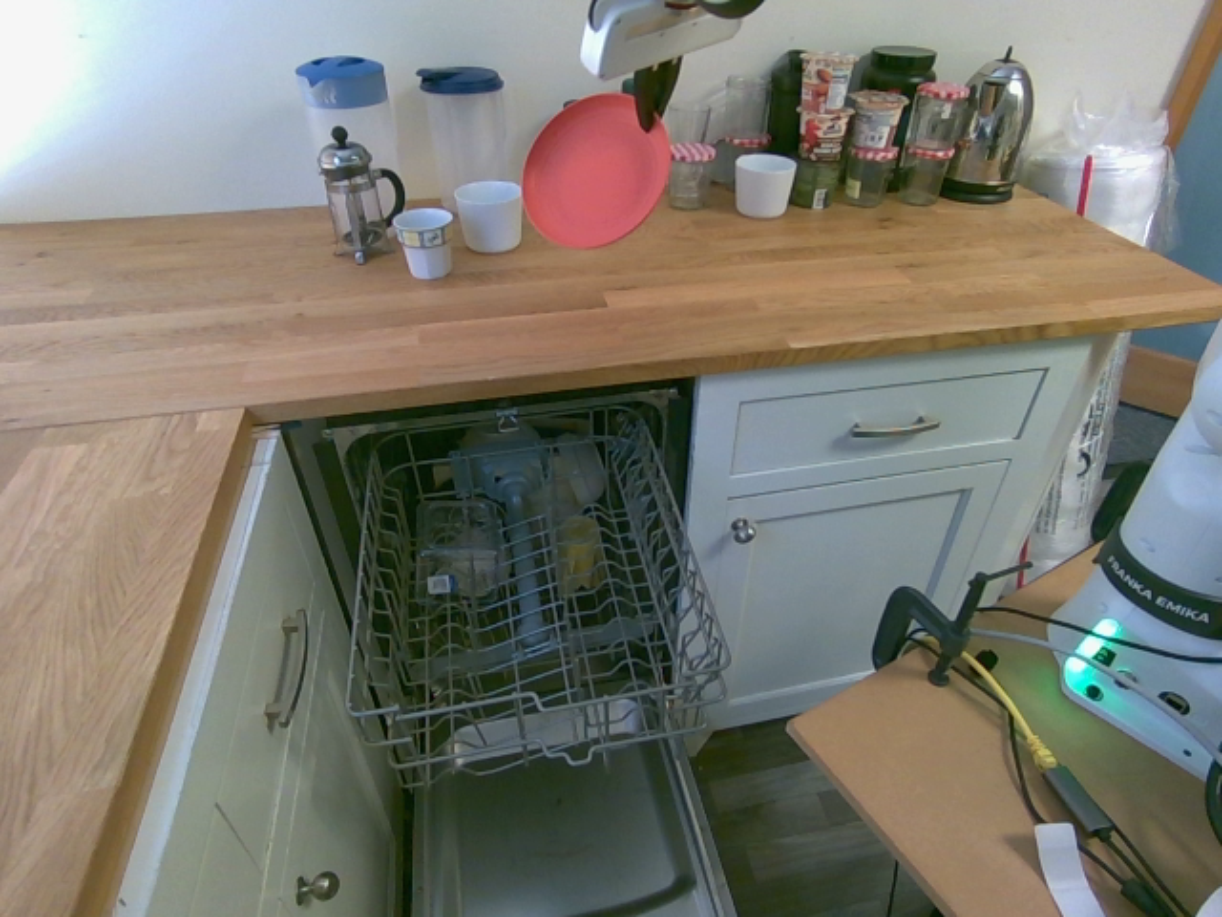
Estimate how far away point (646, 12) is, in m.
0.74
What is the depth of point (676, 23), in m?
0.78
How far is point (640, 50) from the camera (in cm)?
78.0
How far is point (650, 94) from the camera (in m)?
0.85
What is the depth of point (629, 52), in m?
0.77
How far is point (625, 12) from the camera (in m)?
0.73
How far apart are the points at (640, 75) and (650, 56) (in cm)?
4.7
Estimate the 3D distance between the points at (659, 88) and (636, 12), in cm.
12.1
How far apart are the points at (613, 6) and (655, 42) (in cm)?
7.1
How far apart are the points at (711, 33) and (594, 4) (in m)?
0.16
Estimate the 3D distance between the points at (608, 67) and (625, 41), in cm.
3.0
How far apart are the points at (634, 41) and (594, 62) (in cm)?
4.6
